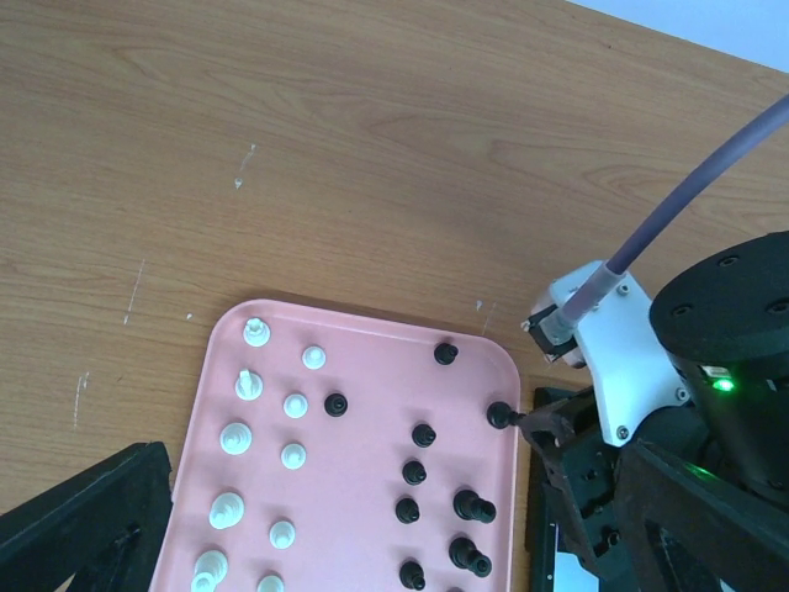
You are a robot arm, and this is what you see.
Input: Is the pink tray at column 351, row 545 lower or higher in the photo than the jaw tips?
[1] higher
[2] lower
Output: 2
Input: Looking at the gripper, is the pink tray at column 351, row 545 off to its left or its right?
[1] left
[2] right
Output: 1
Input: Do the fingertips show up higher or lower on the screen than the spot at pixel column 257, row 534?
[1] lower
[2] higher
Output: 2
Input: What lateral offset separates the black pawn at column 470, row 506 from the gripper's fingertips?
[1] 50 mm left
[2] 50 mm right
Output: 2
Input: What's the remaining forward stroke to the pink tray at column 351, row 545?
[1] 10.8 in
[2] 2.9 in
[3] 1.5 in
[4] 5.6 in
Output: 4
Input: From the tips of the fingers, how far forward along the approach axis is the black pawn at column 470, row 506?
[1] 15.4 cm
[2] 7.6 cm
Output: 1
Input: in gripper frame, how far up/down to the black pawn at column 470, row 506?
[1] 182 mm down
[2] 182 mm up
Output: 1
